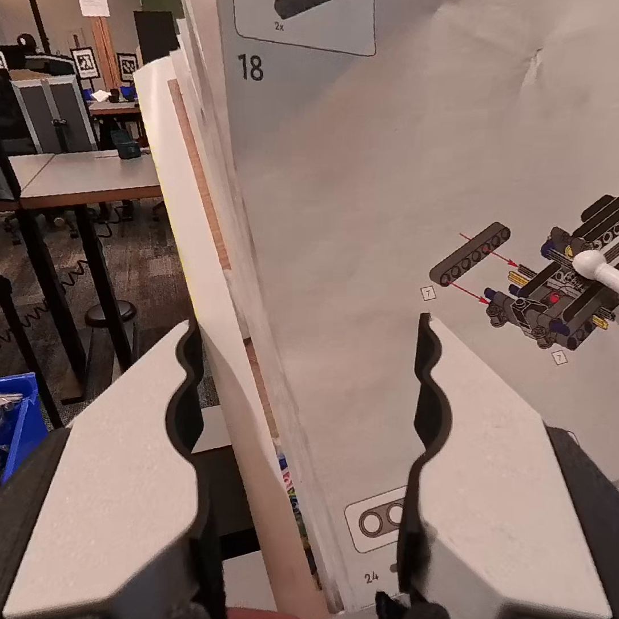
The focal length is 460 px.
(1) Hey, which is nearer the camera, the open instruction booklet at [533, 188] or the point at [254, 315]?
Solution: the point at [254, 315]
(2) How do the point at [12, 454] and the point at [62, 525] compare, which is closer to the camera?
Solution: the point at [62, 525]
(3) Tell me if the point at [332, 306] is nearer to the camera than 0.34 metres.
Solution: yes
